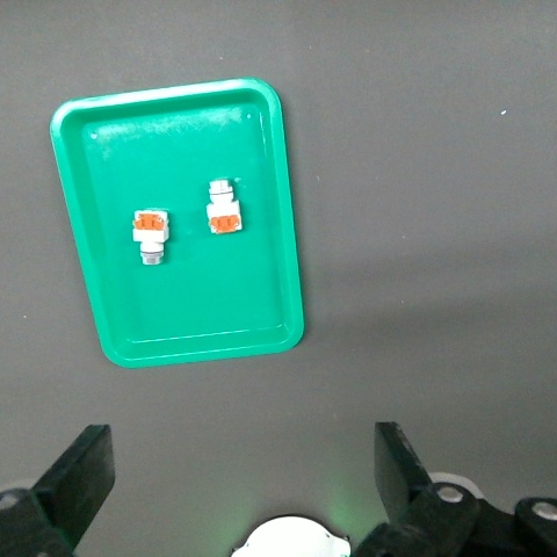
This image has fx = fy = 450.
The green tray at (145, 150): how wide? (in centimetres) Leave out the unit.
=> 26.2
